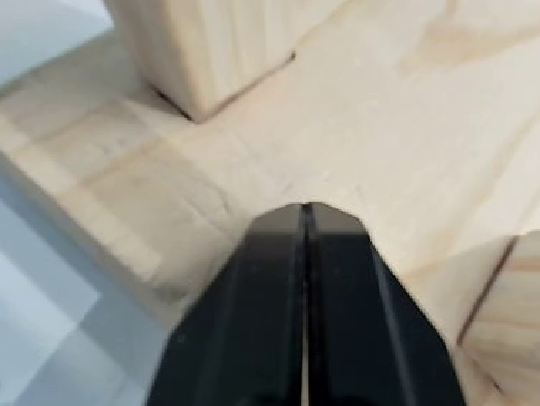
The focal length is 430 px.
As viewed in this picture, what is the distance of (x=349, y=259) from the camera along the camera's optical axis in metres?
0.072

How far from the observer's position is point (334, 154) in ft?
0.383

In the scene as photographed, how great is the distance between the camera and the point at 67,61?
11.4 centimetres

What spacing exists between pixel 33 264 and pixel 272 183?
0.213 ft

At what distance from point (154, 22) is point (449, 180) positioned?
0.288ft

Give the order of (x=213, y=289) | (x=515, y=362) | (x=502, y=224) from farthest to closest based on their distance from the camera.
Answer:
(x=502, y=224)
(x=515, y=362)
(x=213, y=289)

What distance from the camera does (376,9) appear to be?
0.139 meters

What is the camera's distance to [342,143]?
0.119 metres

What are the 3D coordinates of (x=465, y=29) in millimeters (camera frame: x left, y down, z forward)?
(-67, -60, 146)

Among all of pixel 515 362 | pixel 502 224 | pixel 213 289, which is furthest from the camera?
pixel 502 224

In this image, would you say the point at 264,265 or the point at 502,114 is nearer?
the point at 264,265

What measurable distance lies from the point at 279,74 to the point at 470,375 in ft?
0.305

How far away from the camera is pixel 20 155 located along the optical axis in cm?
10.1

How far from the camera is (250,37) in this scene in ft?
0.346

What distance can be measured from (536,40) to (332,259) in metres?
0.136

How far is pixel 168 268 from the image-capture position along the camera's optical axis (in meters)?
0.095

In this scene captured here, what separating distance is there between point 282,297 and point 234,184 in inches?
1.80

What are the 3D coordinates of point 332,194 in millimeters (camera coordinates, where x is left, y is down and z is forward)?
(-16, -2, 112)

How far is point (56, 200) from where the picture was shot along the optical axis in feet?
0.321

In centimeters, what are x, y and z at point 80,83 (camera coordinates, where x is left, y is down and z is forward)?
(4.7, -3.0, 11.1)

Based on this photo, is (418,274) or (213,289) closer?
(213,289)

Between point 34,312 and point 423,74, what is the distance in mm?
128
